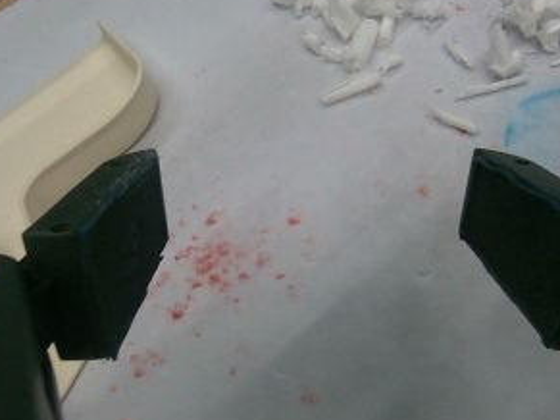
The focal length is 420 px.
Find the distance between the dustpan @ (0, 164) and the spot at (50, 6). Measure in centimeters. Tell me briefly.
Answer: Straight line: 15.9 cm.
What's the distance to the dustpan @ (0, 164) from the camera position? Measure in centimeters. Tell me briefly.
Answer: 21.9 cm.
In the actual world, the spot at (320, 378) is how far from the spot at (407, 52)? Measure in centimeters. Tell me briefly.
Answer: Estimated: 13.6 cm.
